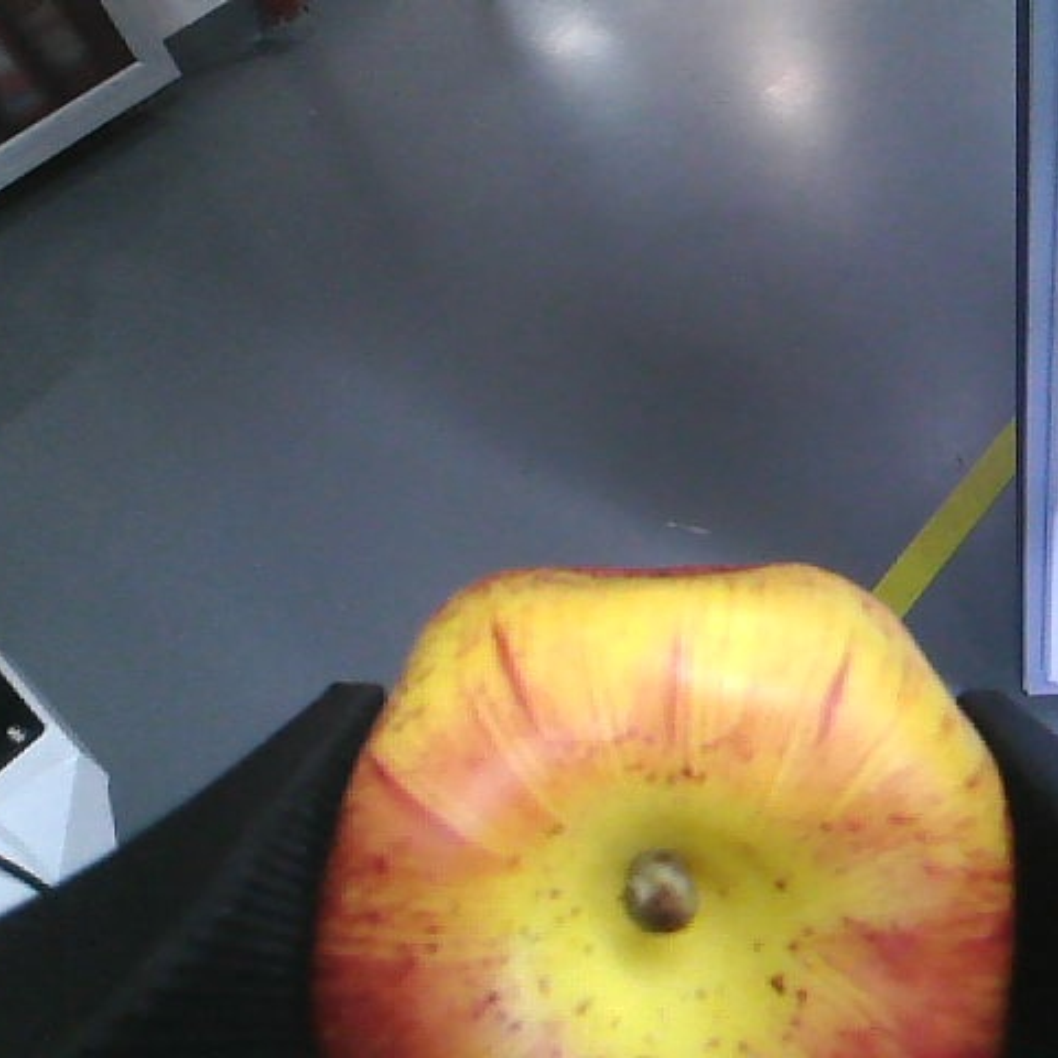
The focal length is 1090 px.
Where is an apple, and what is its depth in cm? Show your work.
Pixel: (673, 814)
Endpoints: (342, 811), (1006, 811)
Size in the image = 1006 − 342 = 664 px
Actual size ≈ 5.8 cm
Distance from the camera = focal length × actual size ÷ size in the image = 1090 × 5.8 ÷ 664 = 9.5 cm
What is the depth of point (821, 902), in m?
0.093
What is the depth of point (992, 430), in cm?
155.9
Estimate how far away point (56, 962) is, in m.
0.069
